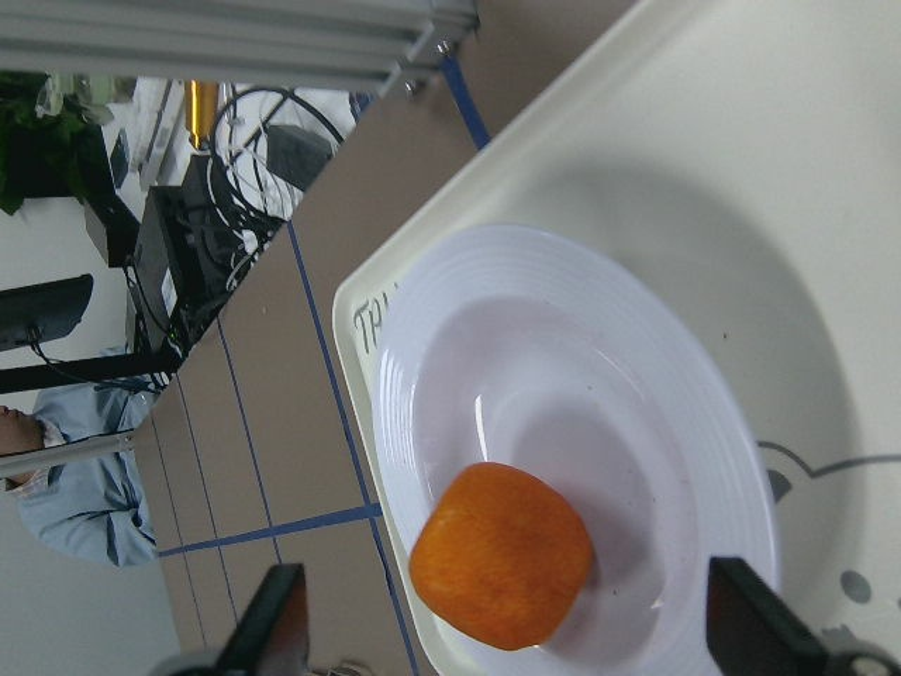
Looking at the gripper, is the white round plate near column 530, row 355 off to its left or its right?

right

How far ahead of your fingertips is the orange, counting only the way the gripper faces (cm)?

10.3

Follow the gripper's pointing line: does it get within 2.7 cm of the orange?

Nope

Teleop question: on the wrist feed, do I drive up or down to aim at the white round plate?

up

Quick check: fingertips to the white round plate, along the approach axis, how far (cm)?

15.6

